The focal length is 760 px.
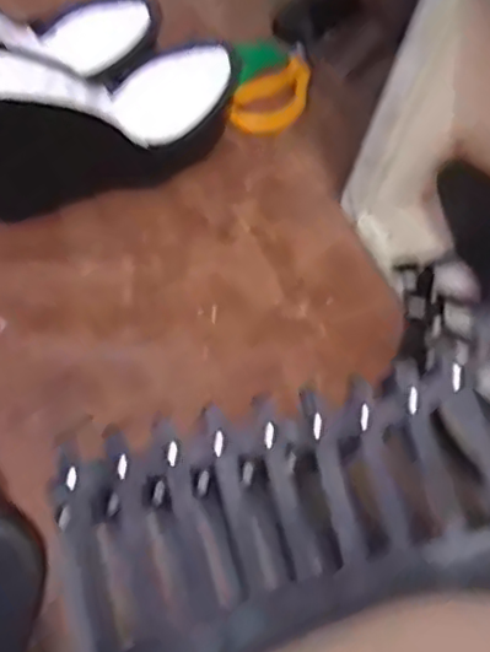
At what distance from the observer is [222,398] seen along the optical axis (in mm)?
493

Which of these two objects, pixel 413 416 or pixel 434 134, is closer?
pixel 413 416

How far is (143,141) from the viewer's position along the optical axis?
1.727ft

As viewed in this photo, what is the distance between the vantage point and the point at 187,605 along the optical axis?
0.393m

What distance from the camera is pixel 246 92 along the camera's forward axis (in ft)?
2.066

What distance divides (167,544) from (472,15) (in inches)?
13.84

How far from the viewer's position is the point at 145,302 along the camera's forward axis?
0.511m

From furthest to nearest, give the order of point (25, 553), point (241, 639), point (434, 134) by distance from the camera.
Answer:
point (434, 134), point (241, 639), point (25, 553)

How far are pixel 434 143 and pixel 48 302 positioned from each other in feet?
0.940

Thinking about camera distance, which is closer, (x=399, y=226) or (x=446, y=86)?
(x=446, y=86)

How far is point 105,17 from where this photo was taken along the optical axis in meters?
0.587

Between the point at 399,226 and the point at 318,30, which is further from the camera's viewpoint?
the point at 318,30

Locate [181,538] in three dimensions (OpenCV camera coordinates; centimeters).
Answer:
(-3.4, 10.9, 41.1)

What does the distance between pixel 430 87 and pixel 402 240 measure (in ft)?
0.384

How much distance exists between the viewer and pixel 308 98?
26.05 inches

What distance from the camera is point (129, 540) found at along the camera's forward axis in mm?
409

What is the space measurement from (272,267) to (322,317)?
4.9 centimetres

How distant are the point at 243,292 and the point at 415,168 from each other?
0.492 ft

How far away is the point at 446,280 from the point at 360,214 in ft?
0.250

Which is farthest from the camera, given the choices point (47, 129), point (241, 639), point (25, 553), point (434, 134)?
point (434, 134)

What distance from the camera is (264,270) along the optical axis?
21.22 inches

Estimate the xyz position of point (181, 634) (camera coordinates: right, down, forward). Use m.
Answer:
(-0.032, 0.146, 0.387)

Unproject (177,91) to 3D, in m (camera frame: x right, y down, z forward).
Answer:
(-0.051, -0.179, 0.559)
